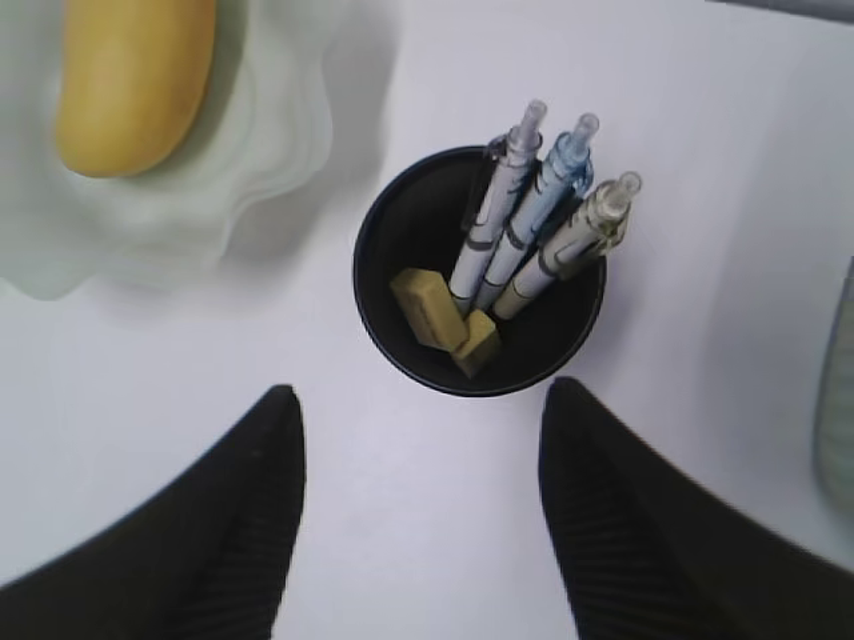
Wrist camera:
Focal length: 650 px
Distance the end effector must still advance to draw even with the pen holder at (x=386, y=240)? 12.8 centimetres
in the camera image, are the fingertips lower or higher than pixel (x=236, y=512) higher
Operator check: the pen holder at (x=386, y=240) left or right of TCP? left
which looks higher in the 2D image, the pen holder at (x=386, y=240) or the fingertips the pen holder at (x=386, y=240)
